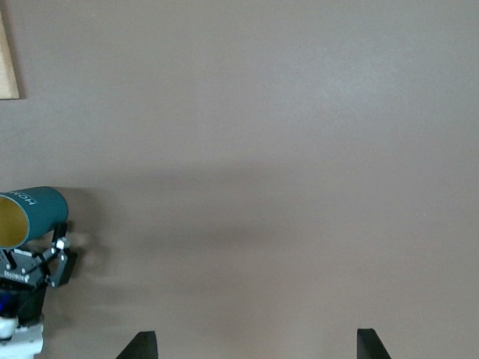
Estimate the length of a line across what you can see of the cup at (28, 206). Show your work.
Physical span ≈ 7.9 cm
Endpoints: (26, 188), (34, 238)
Span in the image = √((34 - 26)² + (238 - 188)²) = 51 px
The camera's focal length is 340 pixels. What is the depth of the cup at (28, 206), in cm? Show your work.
Distance = focal length × physical span / span in the image = 340 × 7.9 / 51 = 52.7 cm
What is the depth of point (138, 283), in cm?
61.1
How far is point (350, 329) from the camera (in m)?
0.628
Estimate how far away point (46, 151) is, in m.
0.553
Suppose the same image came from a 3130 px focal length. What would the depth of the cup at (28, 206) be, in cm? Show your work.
Distance = focal length × physical span / span in the image = 3130 × 7.9 / 51 = 484.8 cm
